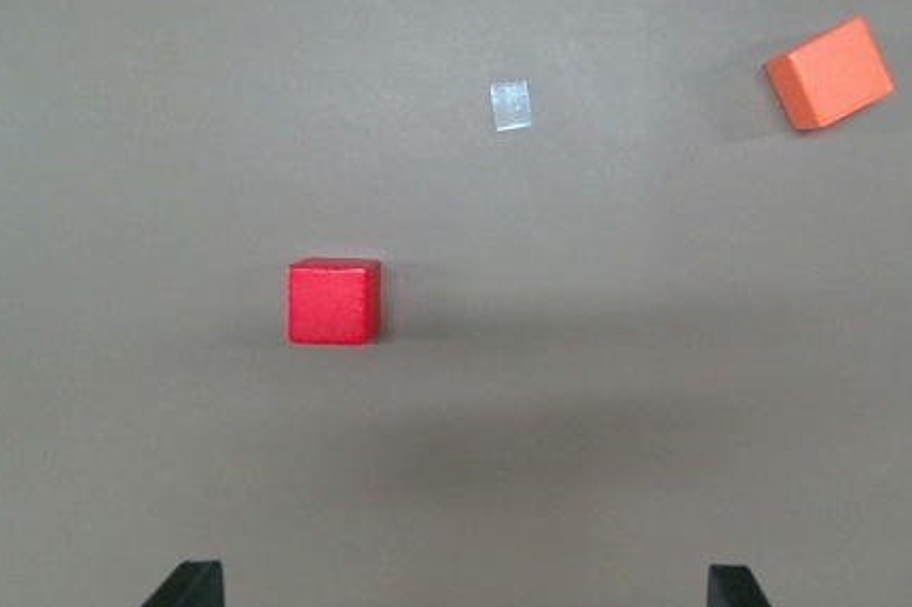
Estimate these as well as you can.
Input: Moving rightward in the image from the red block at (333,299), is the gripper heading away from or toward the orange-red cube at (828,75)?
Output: toward
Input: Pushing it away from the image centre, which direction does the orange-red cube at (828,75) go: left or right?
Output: right
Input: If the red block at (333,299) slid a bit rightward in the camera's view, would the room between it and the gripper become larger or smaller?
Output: smaller
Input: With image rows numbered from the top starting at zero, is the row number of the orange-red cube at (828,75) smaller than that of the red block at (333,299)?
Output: yes
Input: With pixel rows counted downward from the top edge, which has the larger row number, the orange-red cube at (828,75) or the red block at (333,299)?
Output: the red block
